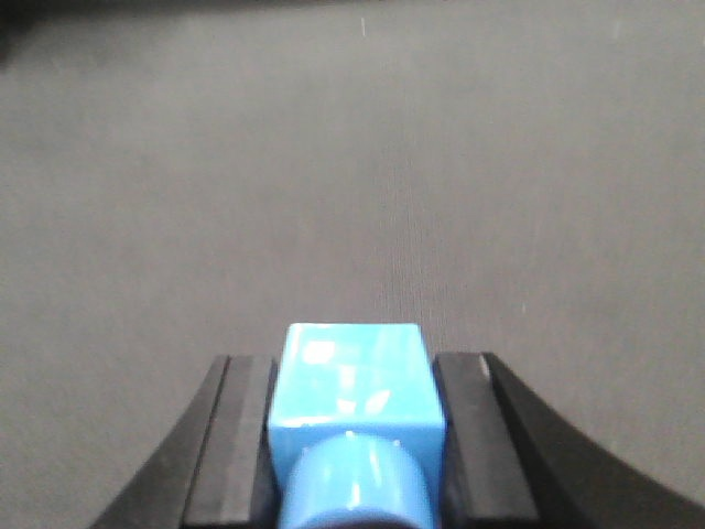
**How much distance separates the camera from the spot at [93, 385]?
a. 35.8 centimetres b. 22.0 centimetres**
a

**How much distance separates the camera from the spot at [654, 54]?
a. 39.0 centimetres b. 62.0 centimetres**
b

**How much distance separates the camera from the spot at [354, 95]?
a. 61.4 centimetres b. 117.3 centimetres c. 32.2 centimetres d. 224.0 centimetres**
a

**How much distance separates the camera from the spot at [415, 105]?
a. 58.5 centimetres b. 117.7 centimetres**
a

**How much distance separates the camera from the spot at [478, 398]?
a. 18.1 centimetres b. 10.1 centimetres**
b

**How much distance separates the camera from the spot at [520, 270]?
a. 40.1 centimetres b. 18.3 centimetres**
a

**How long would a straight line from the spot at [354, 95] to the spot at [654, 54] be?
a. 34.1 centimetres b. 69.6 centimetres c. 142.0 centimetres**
a

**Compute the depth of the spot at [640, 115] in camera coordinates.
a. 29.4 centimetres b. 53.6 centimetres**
b

